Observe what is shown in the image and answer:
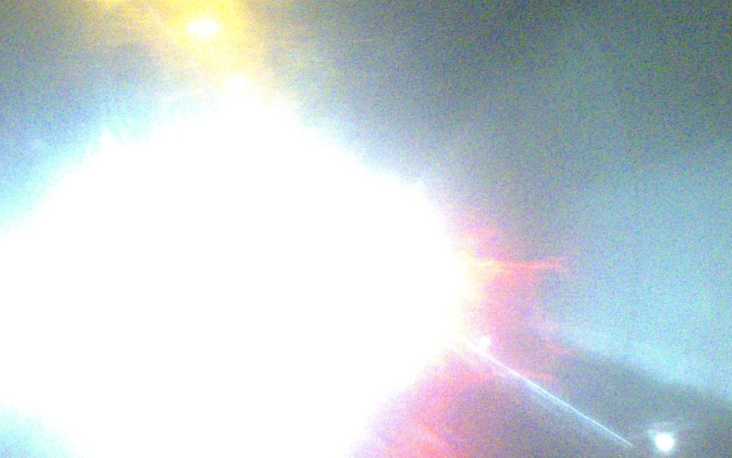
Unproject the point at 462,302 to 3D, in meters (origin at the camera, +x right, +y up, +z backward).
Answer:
(0.96, -0.73, -25.86)

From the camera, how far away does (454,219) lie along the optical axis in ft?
84.9

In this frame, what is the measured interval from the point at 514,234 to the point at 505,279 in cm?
47

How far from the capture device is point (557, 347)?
25830 mm

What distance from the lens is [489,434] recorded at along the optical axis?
25.7 metres

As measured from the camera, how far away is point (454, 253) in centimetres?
2573

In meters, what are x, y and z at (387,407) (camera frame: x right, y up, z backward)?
(0.22, -1.77, -25.79)

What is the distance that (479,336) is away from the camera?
25795 millimetres

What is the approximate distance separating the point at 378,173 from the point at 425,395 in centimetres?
227

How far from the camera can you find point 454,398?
25767 millimetres

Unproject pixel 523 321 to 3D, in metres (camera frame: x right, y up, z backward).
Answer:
(1.58, -0.92, -25.87)

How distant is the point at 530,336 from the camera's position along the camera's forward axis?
25.8m

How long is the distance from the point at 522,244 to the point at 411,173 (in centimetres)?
131

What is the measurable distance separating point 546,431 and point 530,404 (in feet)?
1.04

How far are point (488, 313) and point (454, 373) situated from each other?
70 centimetres

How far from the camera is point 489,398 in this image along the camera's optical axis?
84.1 feet

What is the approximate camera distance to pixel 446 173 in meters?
26.0

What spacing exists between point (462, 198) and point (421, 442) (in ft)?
8.05
